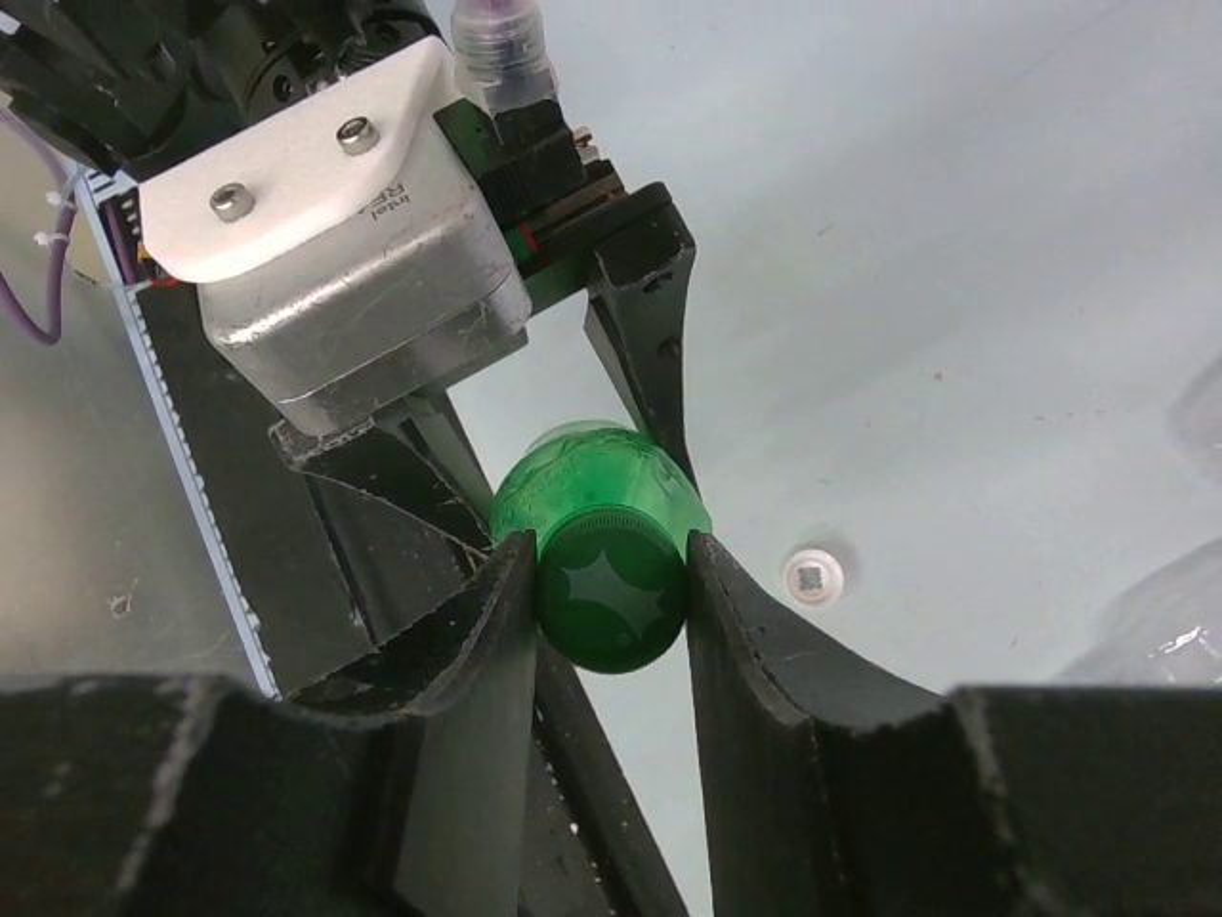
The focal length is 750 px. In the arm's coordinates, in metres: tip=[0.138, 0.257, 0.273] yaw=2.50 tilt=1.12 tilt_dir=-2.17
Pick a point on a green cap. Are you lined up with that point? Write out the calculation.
Green cap: at (613, 572)
Where the gripper would land if it went straight down: (613, 547)
Error right in the image ≈ 0.001 m
Error up in the image ≈ -0.005 m
Image right, in the arm's axes = (cos(yaw), sin(yaw)) = (cos(2.50), sin(2.50)) = (-0.801, 0.598)
Image up, in the arm's axes = (-sin(yaw), cos(yaw)) = (-0.598, -0.801)
Move = error right × image right + error up × image up = 0.001 × (-0.801, 0.598) + (-0.005) × (-0.598, -0.801) = (0.002, 0.005) m
Goal = tip + move = (0.138, 0.257) + (0.002, 0.005) = (0.140, 0.262) m
Distance to move = √(0.002² + 0.005²) = 0.005 m
Lined up (within 0.02 m)? 0.005 < 0.02, so yes
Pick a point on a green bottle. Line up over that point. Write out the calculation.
Green bottle: at (613, 511)
Where the gripper would land if it went straight down: (613, 547)
Error right in the image ≈ 0.002 m
Error up in the image ≈ 0.006 m
Image right, in the arm's axes = (cos(yaw), sin(yaw)) = (cos(2.50), sin(2.50)) = (-0.801, 0.598)
Image up, in the arm's axes = (-sin(yaw), cos(yaw)) = (-0.598, -0.801)
Move = error right × image right + error up × image up = 0.002 × (-0.801, 0.598) + 0.006 × (-0.598, -0.801) = (-0.005, -0.004) m
Goal = tip + move = (0.138, 0.257) + (-0.005, -0.004) = (0.133, 0.253) m
Distance to move = √((-0.005)² + (-0.004)²) = 0.006 m
Lined up to begin with (within 0.02 m)? 0.006 < 0.02, so yes
